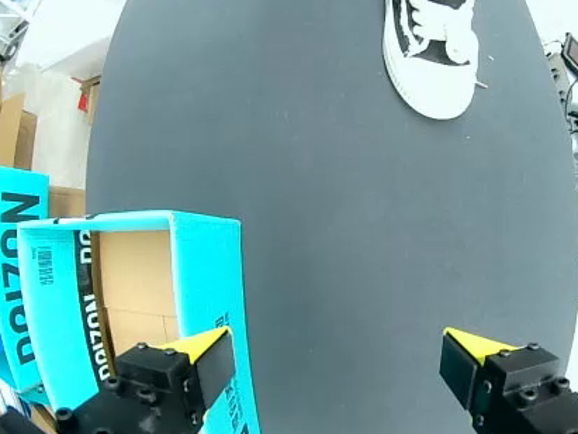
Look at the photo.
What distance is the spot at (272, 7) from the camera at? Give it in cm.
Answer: Approx. 33.1 cm.
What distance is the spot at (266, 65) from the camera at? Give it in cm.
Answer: Approx. 32.8 cm.
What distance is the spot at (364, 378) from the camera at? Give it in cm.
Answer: Approx. 30.0 cm.
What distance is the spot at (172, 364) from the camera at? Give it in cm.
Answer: Approx. 7.5 cm.
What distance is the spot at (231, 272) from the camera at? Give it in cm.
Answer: Approx. 28.9 cm.
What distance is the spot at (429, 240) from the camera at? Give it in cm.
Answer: Approx. 29.5 cm.
